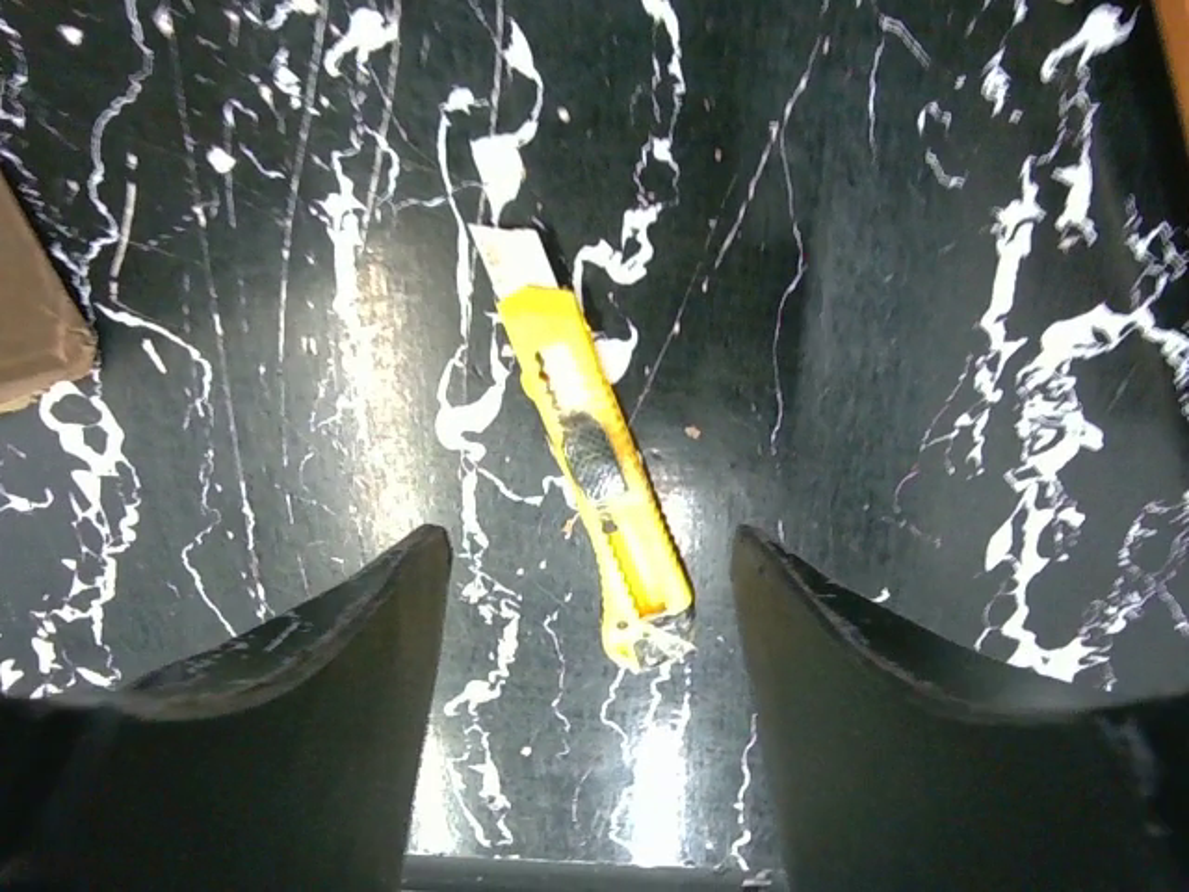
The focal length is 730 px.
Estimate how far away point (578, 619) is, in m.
0.25
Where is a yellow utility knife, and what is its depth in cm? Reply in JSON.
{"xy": [641, 575], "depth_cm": 23.1}
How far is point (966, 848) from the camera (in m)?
0.06
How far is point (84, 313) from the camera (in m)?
0.22
